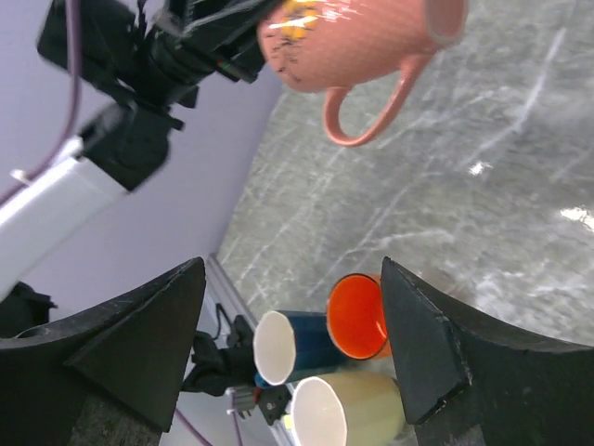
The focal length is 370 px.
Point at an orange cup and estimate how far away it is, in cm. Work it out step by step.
Pixel: (357, 330)
Opposite edges: (350, 275), (362, 358)
Size in pixels = sqrt((362 - 350)^2 + (358 - 275)^2) = 84 px
Actual size ≈ 8.5 cm
Depth = focal length * actual size / size in pixels = 370 * 8.5 / 84 = 37.4 cm
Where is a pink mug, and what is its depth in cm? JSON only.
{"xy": [330, 45], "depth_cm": 20.5}
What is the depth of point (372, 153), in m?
0.506
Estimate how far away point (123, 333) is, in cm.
8.3
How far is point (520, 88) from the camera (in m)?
0.365
